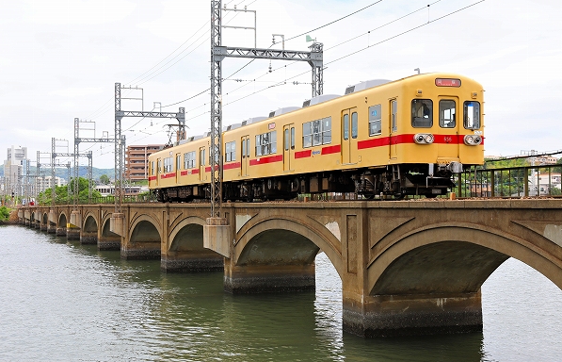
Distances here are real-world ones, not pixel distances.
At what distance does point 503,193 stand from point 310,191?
35.5 ft

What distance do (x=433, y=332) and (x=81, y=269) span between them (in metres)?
30.9

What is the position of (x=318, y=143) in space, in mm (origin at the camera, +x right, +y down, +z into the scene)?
(1402, -1385, 25517)

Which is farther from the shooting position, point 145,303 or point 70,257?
point 70,257

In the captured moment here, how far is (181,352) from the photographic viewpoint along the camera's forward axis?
2092 cm

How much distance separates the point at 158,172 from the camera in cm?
4956

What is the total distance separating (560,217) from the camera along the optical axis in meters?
13.5

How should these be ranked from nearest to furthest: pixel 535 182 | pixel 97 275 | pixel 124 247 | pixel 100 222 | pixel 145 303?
pixel 535 182, pixel 145 303, pixel 97 275, pixel 124 247, pixel 100 222

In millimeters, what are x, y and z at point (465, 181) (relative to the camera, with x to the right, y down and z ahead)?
(5512, 14, 20473)

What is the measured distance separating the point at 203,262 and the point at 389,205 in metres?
24.8

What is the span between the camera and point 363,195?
23549 millimetres

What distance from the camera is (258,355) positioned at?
20437 millimetres

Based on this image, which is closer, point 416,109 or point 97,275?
point 416,109

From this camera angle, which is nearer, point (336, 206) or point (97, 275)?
point (336, 206)

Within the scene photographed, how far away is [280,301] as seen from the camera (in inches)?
1166

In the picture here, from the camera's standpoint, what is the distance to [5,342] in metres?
22.7

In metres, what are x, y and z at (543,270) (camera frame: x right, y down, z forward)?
(5.33, 1.81, 13.92)

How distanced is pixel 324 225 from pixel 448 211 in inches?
275

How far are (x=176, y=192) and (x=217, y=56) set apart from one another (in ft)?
60.9

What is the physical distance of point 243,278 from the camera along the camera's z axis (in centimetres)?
3120

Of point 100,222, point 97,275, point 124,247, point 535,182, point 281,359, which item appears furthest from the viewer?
point 100,222

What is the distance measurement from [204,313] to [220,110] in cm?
894

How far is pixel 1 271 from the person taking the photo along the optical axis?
149 ft
